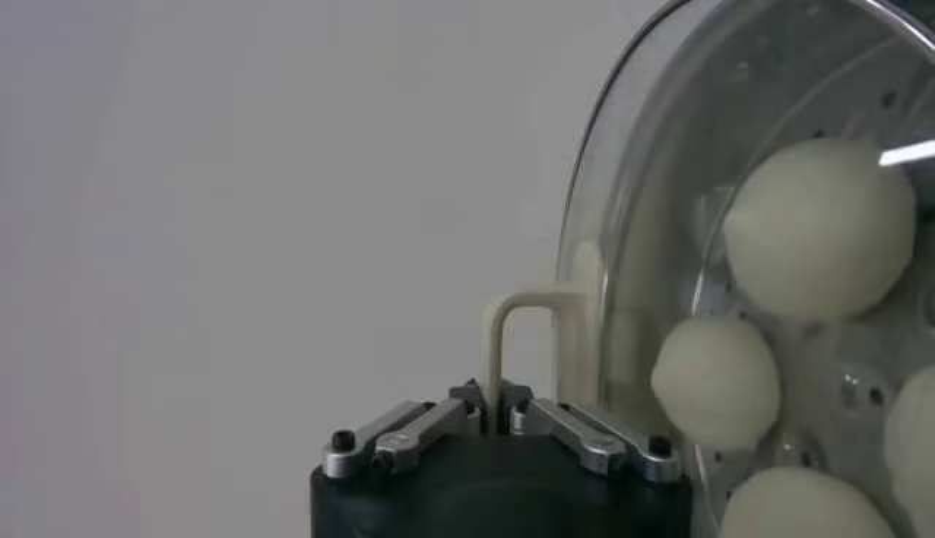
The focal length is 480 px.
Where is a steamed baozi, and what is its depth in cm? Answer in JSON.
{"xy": [815, 227], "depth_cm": 17.6}
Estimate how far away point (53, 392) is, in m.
0.481
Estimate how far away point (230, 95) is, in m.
0.472
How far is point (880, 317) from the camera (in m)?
0.187
